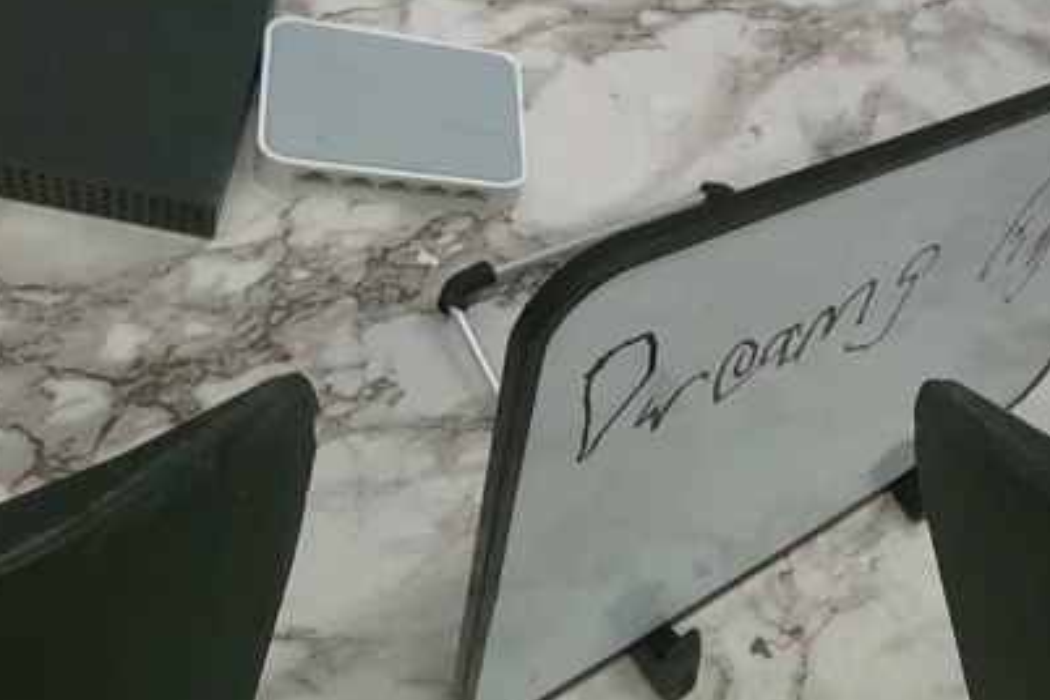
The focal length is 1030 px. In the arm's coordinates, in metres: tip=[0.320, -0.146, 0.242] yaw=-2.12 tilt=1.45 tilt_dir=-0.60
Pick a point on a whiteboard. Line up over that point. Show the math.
Whiteboard: at (716, 372)
Spot straight below the gripper: (371, 681)
Gap right in the picture ≈ 0.047 m
Gap up in the picture ≈ 0.043 m
Picture right, in the arm's axes = (cos(yaw), sin(yaw)) = (cos(-2.12), sin(-2.12)) = (-0.522, -0.853)
Picture up, in the arm's axes = (-sin(yaw), cos(yaw)) = (0.853, -0.522)
Move = gap right * picture right + gap up * picture up = 0.047 * (-0.522, -0.853) + 0.043 * (0.853, -0.522) = (0.012, -0.063) m
New position = tip + move = (0.320, -0.146) + (0.012, -0.063) = (0.332, -0.209) m
Distance to move = sqrt(0.012^2 + (-0.063)^2) = 0.064 m
Lined up before moving (within 0.02 m)? 0.064 >= 0.02, so no
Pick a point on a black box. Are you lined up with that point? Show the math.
Black box: at (84, 79)
Spot straight below the gripper: (371, 681)
Gap right in the picture ≈ -0.131 m
Gap up in the picture ≈ 0.181 m
Picture right, in the arm's axes = (cos(yaw), sin(yaw)) = (cos(-2.12), sin(-2.12)) = (-0.522, -0.853)
Picture up, in the arm's axes = (-sin(yaw), cos(yaw)) = (0.853, -0.522)
Move = gap right * picture right + gap up * picture up = -0.131 * (-0.522, -0.853) + 0.181 * (0.853, -0.522) = (0.223, 0.017) m
New position = tip + move = (0.320, -0.146) + (0.223, 0.017) = (0.543, -0.129) m
Distance to move = sqrt(0.223^2 + 0.017^2) = 0.224 m
Lined up (within 0.02 m)? 0.224 >= 0.02, so no
